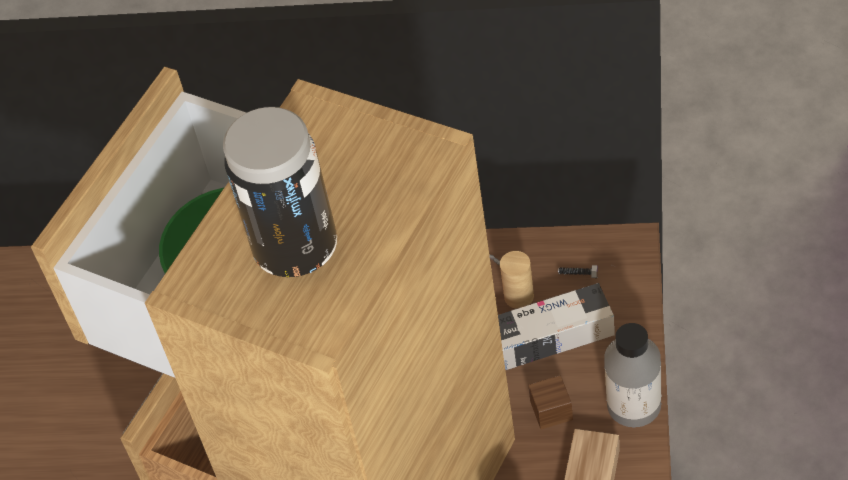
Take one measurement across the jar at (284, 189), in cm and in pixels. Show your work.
Actual span ≈ 6.2 cm
Endpoints: (237, 205), (322, 178)
Span in the image = √((322 - 237)² + (205 - 178)²) = 89 px
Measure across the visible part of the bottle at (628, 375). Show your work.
Actual span ≈ 5.1 cm
Endpoints: (605, 375), (660, 375)
Span in the image = 660 - 605 = 55 px
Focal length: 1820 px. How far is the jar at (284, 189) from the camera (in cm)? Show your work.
Depth = focal length × actual span / span in the image = 1820 × 6.2 / 89 = 126.8 cm
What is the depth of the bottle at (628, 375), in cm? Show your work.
Depth = focal length × actual span / span in the image = 1820 × 5.1 / 55 = 168.8 cm
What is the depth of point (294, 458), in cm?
143.9
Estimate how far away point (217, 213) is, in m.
1.385
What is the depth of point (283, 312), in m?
1.323
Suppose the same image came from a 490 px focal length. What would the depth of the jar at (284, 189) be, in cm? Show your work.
Depth = focal length × actual span / span in the image = 490 × 6.2 / 89 = 34.1 cm
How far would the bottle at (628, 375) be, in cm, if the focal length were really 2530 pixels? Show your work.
Depth = focal length × actual span / span in the image = 2530 × 5.1 / 55 = 234.6 cm
